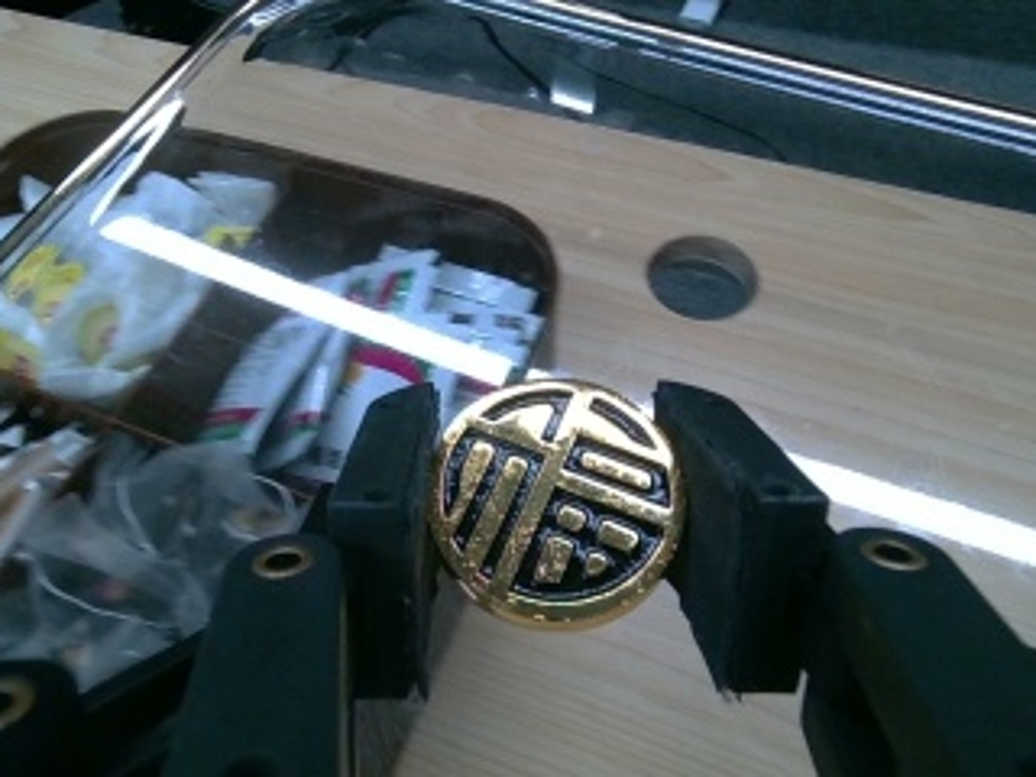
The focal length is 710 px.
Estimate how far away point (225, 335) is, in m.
0.272
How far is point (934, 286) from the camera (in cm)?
31.0
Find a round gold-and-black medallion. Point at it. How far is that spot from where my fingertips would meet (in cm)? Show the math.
Where the fingertips would meet: pixel (543, 429), depth ≈ 11.2 cm
Round gold-and-black medallion: pixel (558, 493), depth ≈ 8.8 cm
Ahead = object depth − fingertip depth = 8.8 − 11.2 = -2.4 cm
Right of the fingertips ≈ 0.0 cm
Down from the fingertips ≈ 0.7 cm
Distance = √(ahead² + right² + down²) = √((-2.4)² + 0.0² + 0.7²) = 2.5 cm
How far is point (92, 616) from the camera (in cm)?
20.4
